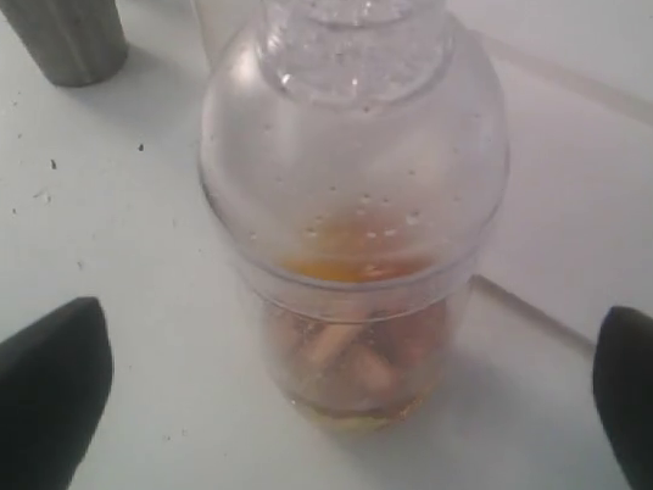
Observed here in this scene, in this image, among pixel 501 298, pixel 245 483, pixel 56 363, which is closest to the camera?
pixel 56 363

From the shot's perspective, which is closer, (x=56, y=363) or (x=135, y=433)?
(x=56, y=363)

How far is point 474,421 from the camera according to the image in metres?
0.284

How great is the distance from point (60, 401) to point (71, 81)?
1.215 feet

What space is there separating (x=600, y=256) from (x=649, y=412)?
245mm

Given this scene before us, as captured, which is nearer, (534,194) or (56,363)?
(56,363)

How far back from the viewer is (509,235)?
1.106 ft

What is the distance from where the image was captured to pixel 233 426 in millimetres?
289

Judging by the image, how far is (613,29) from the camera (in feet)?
1.426

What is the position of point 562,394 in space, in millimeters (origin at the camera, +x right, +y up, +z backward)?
(112, -70, -288)

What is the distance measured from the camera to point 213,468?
0.914 feet

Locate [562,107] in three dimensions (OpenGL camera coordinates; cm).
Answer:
(15.6, 9.1, -38.9)

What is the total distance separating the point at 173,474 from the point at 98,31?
0.285m

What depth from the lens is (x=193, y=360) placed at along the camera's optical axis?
1.011ft

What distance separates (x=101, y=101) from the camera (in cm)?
42.0

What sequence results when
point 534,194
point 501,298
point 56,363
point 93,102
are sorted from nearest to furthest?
point 56,363
point 501,298
point 534,194
point 93,102

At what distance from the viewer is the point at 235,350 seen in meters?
0.310

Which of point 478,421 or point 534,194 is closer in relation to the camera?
point 478,421

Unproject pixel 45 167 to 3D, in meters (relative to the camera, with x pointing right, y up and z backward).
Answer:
(-0.178, 0.050, -0.388)

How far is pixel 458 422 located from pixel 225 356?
11.7 cm

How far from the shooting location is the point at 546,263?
0.326 metres

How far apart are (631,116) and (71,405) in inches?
15.00

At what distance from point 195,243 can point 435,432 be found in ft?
0.546
